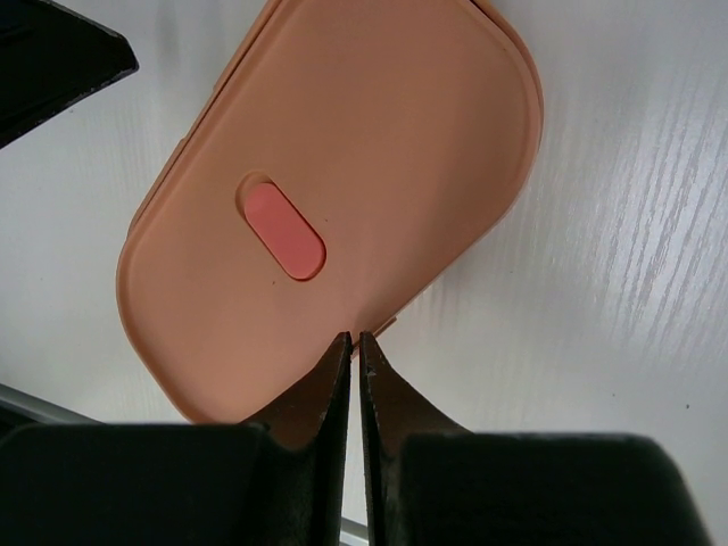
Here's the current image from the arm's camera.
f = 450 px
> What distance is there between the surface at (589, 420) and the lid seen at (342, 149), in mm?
Around 156 mm.
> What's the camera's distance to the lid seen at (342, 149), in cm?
Around 14.6 cm.
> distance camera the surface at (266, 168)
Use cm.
Around 16.0 cm.
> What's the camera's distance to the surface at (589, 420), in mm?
Around 194 mm.
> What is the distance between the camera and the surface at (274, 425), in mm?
Around 74 mm.
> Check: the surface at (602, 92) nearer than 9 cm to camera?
Nope.
